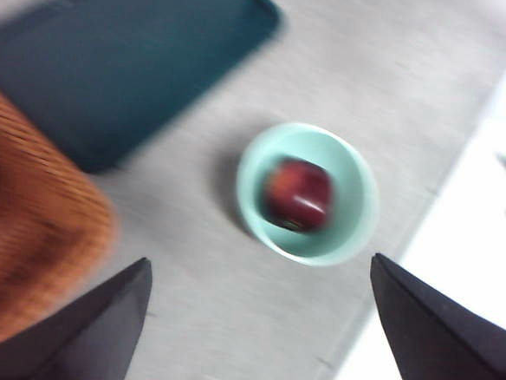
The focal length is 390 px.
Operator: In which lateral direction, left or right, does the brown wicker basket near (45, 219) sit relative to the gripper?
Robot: left
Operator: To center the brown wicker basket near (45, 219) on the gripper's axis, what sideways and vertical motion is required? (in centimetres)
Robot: Shift 16.3 centimetres left and 6.5 centimetres down.
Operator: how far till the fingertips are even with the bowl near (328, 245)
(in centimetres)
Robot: Around 19.9 centimetres forward.
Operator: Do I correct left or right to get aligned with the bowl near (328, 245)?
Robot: Should be right.
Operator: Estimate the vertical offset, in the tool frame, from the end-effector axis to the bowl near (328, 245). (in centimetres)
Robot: It's 11.2 centimetres down in the gripper's frame.
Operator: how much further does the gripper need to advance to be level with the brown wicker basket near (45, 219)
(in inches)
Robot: Something like 6.2 inches.
